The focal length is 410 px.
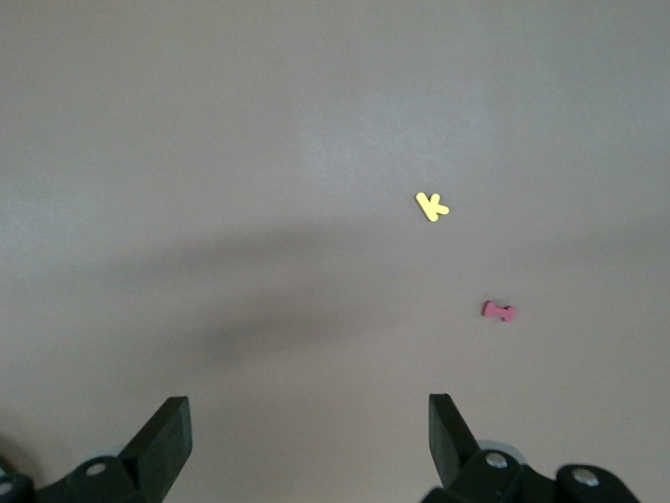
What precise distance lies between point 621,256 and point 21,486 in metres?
0.519

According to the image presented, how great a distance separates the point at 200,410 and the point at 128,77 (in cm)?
36.2

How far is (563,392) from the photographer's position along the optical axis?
1.515 feet

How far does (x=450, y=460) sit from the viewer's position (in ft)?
0.396

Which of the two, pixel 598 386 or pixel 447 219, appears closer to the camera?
pixel 447 219

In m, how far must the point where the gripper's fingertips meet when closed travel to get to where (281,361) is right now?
0.295

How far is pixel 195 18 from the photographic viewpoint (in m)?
0.395

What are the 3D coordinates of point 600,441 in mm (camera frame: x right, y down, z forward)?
(310, 222, 473)

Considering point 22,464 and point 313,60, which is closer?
point 313,60

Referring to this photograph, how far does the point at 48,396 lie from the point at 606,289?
2.075ft

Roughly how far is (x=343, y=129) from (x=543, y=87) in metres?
0.209

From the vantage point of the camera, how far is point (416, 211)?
1.400ft

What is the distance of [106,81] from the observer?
40.2 cm

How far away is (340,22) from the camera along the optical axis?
39.8 cm

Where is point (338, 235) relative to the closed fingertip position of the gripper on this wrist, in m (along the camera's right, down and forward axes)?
(0.012, -0.079, 0.265)

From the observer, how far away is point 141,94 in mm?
404

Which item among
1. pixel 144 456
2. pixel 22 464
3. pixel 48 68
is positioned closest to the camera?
pixel 144 456

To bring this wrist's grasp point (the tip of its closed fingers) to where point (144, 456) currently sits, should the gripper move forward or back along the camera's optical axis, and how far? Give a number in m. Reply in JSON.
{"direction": "back", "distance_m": 0.050}

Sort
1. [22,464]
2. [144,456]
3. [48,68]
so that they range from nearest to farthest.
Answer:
[144,456]
[48,68]
[22,464]

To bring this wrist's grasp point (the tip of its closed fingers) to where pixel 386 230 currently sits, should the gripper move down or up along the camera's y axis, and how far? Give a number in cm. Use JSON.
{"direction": "up", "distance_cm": 8.4}

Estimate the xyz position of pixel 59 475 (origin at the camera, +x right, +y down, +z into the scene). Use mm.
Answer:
(-319, 255, 462)

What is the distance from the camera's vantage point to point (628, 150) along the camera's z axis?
1.385 feet

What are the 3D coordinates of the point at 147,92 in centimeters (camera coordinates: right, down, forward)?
(-19.1, -16.1, 40.4)

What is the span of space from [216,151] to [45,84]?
0.590 ft

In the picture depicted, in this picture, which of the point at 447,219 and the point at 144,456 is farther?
the point at 447,219

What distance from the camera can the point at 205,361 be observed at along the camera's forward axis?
0.446 m
